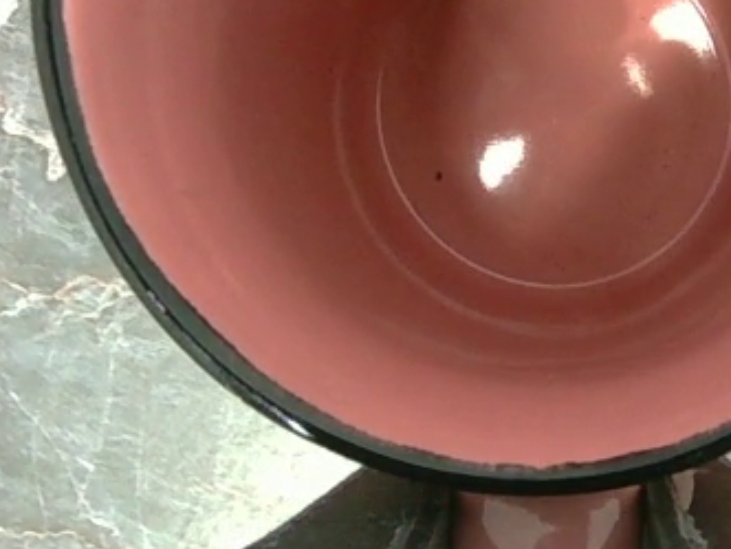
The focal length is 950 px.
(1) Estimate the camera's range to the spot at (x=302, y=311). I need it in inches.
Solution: 3.9 inches
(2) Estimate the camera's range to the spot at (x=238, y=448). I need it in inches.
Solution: 8.7 inches
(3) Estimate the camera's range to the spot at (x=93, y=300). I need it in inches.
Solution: 8.9 inches
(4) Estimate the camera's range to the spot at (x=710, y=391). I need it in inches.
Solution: 3.4 inches
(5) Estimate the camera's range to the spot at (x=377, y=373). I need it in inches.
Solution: 3.9 inches
